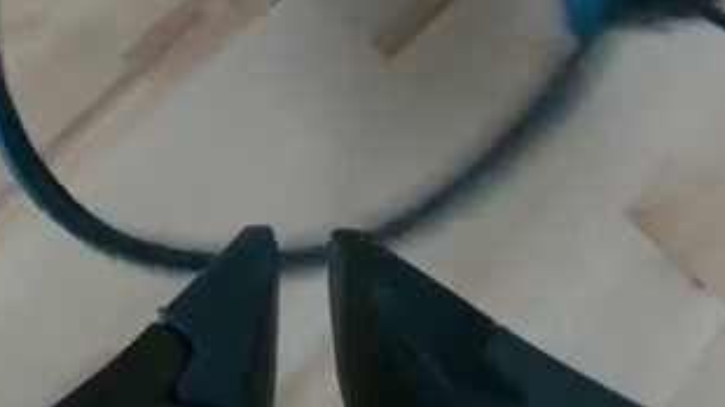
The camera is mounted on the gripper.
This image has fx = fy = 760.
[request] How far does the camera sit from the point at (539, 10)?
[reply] 0.294 metres.
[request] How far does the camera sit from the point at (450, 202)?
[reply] 0.266 metres.
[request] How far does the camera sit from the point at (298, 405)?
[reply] 0.240 metres.
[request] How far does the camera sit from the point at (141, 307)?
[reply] 0.235 metres.
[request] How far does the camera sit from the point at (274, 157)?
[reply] 0.257 metres.
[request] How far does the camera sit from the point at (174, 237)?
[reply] 0.243 metres.
